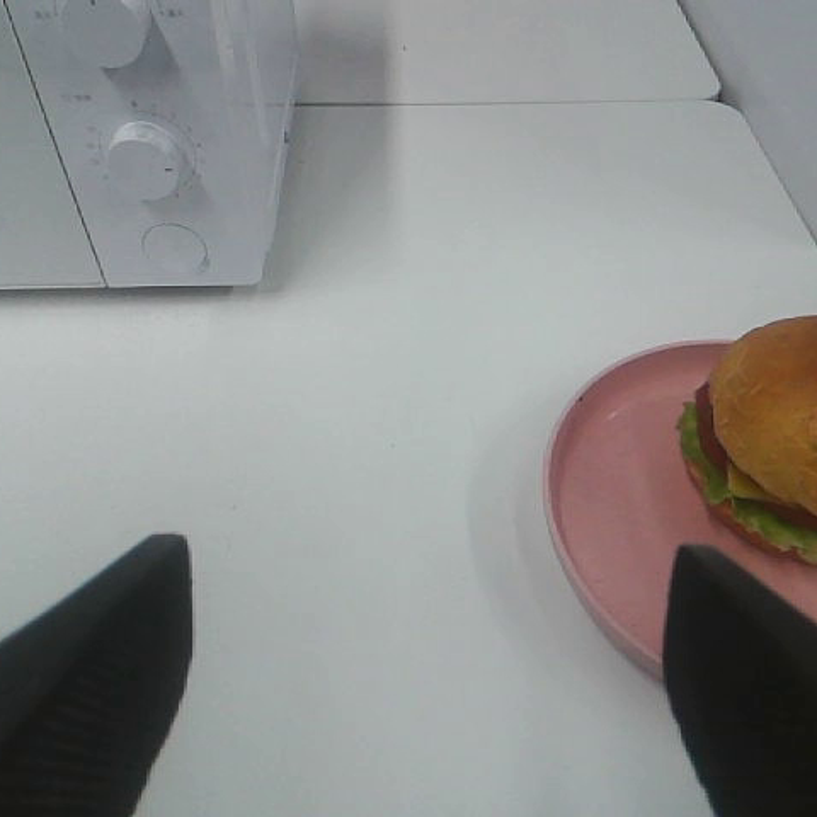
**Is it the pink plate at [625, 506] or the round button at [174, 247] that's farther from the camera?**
My answer is the round button.

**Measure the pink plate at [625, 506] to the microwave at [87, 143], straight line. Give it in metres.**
I get 0.325 metres.

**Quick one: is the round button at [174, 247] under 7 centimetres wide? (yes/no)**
Yes

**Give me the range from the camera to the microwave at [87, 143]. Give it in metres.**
0.436 metres or so.

